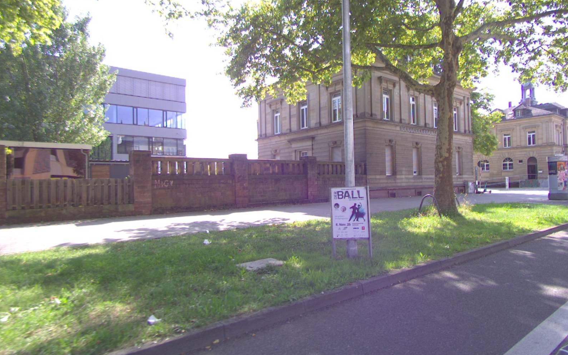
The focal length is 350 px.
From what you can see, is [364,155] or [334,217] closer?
[334,217]

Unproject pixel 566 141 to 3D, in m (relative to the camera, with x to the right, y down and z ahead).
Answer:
(42.95, -5.32, 53.46)

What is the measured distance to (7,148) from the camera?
12.1m

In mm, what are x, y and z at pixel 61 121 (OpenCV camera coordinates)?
(-14253, -3418, 22737)

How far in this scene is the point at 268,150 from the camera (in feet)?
105

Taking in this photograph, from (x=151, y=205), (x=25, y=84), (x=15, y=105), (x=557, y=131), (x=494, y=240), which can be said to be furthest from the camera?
(x=557, y=131)

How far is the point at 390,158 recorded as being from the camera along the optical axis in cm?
2542

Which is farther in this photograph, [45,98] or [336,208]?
[45,98]

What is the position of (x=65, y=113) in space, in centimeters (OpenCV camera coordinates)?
(-1609, -452, 2612)

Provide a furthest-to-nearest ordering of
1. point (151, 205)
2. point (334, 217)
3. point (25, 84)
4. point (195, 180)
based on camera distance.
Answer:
point (25, 84), point (195, 180), point (151, 205), point (334, 217)

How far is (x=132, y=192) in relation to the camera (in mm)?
14197

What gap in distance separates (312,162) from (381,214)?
7660 millimetres

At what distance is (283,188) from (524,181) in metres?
48.5

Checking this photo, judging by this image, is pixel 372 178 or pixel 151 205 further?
pixel 372 178

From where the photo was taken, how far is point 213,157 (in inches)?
653

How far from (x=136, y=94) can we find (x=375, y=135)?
35819 millimetres

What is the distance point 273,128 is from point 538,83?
19.7m

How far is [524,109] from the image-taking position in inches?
2117

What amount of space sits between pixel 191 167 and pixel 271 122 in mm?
16812

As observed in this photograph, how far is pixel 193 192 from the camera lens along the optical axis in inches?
624

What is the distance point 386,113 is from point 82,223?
805 inches

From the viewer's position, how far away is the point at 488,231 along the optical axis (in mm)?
8578

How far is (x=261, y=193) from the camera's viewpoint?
59.3 ft
